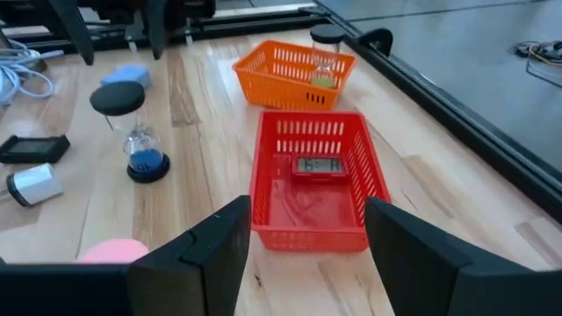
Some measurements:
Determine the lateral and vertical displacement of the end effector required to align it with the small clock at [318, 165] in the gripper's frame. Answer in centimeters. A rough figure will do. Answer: 3 right and 6 down
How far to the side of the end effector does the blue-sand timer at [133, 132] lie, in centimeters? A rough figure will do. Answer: 16 left
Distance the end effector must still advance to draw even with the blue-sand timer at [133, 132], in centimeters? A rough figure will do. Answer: 18
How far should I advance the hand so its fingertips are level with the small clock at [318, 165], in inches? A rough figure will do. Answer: 8
